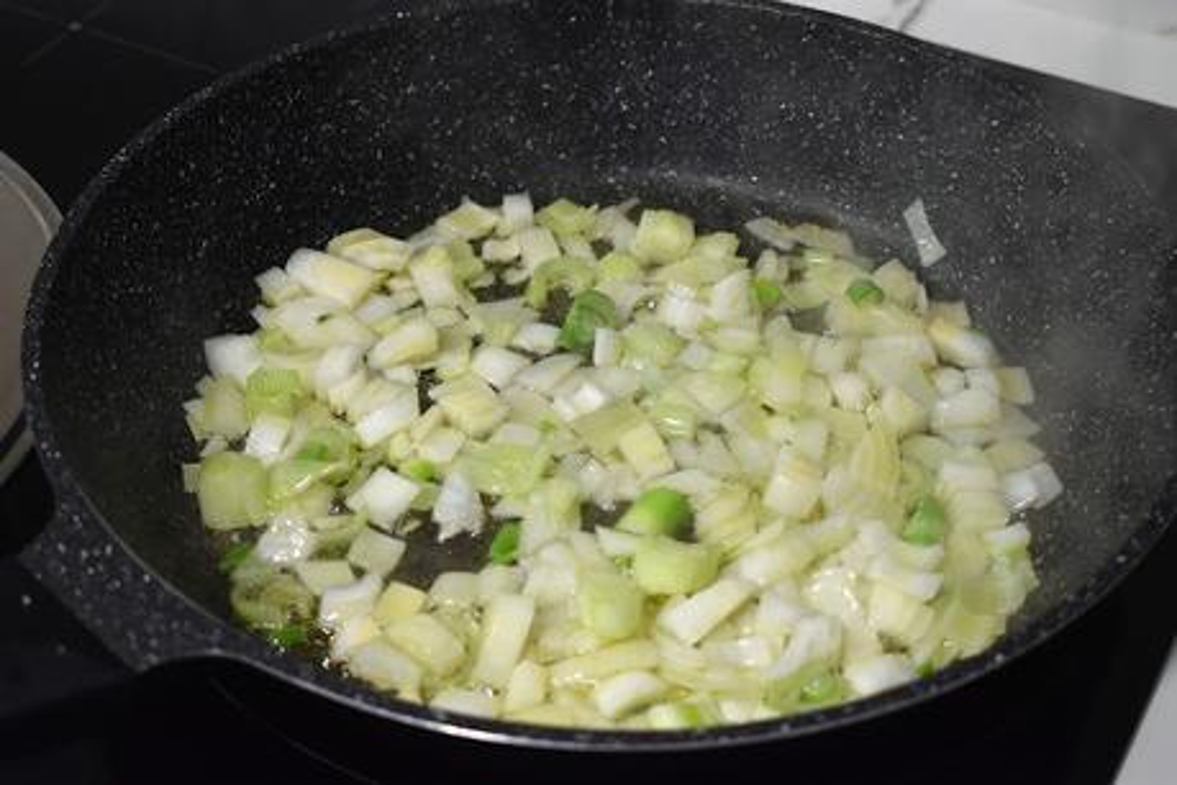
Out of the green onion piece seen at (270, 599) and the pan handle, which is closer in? pan handle
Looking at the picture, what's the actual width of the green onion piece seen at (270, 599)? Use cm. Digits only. 1.6
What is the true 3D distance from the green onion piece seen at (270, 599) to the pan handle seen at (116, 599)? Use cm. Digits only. 8.5
